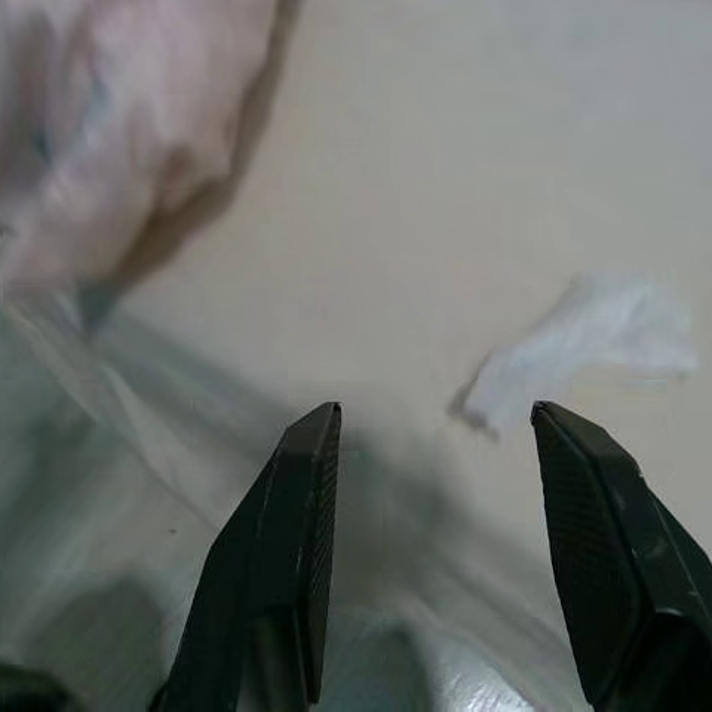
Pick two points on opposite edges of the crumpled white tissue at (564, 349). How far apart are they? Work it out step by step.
Actual size ~ 9.6 cm
Edge pixels: (465, 384), (681, 309)
Size in the image = sqrt((681 - 465)**2 + (384 - 309)**2) = 229 px
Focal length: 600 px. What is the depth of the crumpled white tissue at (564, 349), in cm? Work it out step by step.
Distance from the camera = focal length * actual size / size in the image = 600 * 9.6 / 229 = 25.2 cm
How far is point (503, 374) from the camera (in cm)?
23.5
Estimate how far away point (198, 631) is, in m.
0.065
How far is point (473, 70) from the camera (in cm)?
32.6
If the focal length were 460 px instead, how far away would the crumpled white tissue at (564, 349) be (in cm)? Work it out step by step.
Distance from the camera = focal length * actual size / size in the image = 460 * 9.6 / 229 = 19.3 cm
